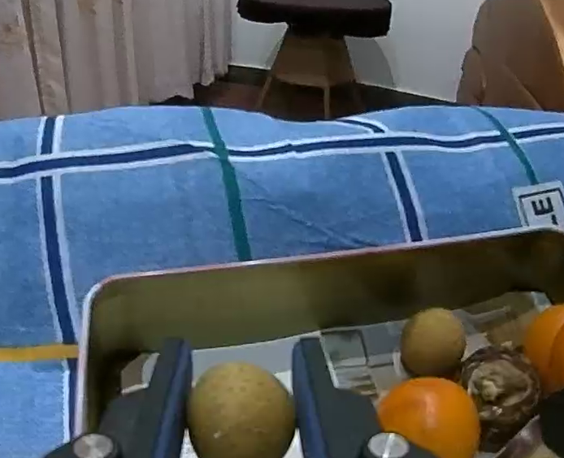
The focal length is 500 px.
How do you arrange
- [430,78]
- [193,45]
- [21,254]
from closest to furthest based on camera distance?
[21,254] → [193,45] → [430,78]

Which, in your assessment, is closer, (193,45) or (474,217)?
(474,217)

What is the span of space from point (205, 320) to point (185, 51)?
1996mm

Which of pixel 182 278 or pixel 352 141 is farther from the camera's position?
pixel 352 141

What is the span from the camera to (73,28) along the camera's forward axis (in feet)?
4.217

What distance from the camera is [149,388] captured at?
0.096 meters

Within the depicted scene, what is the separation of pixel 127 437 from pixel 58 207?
0.442ft

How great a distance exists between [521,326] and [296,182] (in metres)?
0.122

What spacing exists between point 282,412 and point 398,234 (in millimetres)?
128

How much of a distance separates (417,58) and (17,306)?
7.769 ft

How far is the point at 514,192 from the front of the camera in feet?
0.751

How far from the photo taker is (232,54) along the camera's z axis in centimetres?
240.8

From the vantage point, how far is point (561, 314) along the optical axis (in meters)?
0.172

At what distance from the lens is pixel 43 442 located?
151mm

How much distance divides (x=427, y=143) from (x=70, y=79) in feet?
4.459

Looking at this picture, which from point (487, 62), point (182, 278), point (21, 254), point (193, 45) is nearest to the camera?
point (182, 278)

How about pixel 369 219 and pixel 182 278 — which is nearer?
pixel 182 278

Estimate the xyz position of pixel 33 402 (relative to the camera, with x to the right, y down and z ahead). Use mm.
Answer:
(-93, 67, 164)

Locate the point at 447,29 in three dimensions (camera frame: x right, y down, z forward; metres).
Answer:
(0.795, -0.933, 2.126)

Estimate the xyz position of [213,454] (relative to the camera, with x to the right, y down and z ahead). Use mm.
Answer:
(-14, 48, 98)

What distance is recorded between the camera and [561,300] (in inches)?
8.01

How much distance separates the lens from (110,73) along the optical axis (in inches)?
60.32

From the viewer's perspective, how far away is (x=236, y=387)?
0.102 meters
